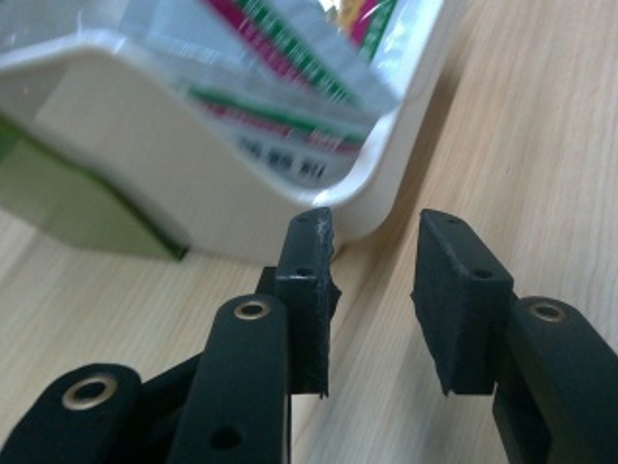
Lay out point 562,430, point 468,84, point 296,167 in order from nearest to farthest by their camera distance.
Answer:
point 562,430, point 296,167, point 468,84

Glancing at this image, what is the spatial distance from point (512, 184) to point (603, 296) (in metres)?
0.050

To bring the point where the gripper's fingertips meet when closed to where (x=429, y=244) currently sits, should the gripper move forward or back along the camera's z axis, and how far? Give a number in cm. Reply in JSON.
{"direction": "back", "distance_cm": 1.8}

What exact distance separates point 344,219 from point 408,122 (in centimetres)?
3.8

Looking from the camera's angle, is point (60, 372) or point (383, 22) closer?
point (383, 22)

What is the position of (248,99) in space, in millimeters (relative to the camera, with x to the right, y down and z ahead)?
(-14, -31, 100)

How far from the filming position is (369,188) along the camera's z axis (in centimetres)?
10.9

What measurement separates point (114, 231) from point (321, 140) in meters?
0.144

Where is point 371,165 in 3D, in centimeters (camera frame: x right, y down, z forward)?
(1.6, -1.7, 10.8)

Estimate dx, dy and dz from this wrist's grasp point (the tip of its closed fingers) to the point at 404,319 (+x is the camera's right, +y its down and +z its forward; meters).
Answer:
(0.015, 0.024, 0.030)

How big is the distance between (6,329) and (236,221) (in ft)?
0.720

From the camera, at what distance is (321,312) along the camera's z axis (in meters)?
0.077

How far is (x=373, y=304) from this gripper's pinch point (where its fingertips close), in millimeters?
45

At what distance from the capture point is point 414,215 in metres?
0.163

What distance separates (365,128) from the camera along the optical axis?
4.23 inches

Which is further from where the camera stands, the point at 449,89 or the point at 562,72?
the point at 449,89

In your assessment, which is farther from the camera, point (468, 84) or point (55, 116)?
point (468, 84)

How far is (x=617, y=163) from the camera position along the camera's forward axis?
133 millimetres

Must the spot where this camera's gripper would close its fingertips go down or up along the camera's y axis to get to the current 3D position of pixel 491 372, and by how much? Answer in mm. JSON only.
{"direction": "down", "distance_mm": 19}

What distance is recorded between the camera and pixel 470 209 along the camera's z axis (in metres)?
0.152

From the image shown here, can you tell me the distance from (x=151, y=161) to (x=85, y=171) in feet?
0.139

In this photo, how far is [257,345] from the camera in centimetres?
6.4

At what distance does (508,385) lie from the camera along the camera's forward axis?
0.069 metres

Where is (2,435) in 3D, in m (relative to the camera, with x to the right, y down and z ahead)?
(-0.153, 0.102, 0.219)

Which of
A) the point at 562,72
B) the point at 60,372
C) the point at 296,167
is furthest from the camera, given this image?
the point at 60,372

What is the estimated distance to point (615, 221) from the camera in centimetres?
12.4

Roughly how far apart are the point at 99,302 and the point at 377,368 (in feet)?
0.564
